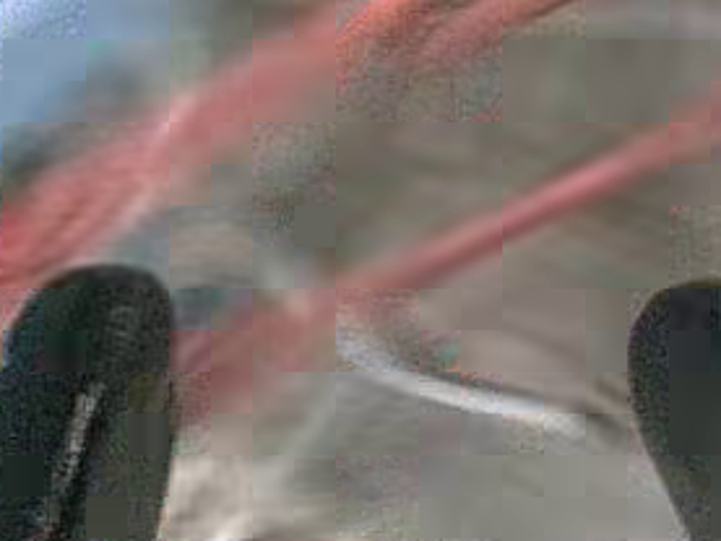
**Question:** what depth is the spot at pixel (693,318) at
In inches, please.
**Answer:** 3.8

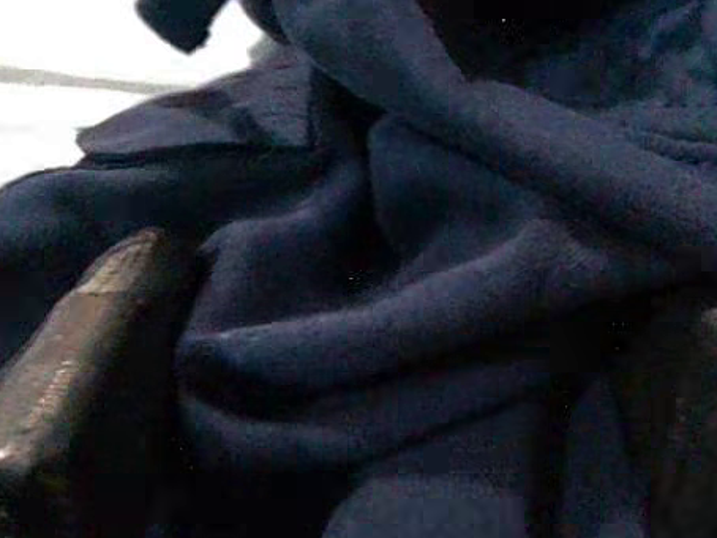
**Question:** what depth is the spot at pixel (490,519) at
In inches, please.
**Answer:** 2.7

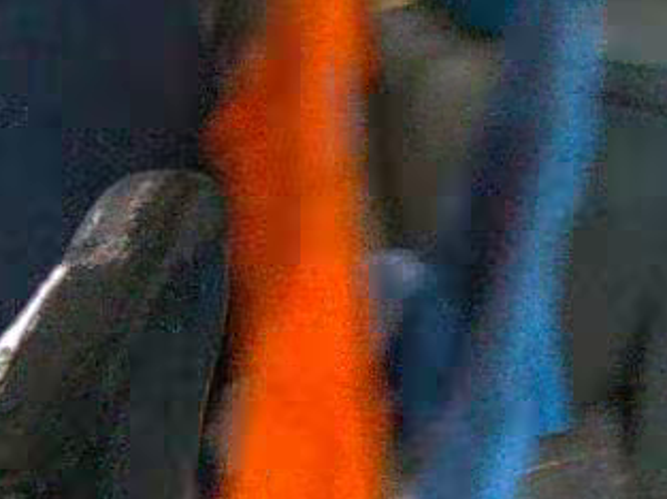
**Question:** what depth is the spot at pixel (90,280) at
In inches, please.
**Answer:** 3.0

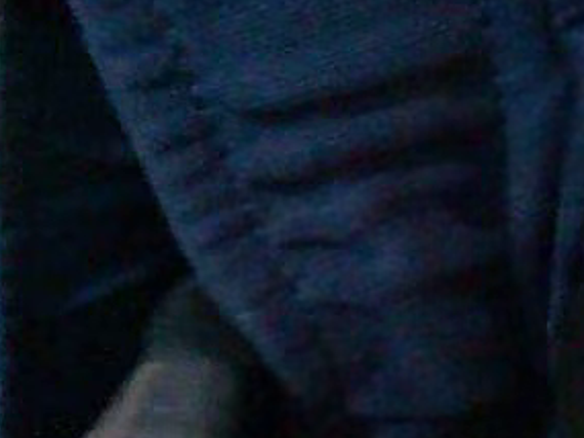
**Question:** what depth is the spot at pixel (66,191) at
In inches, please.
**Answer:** 3.3

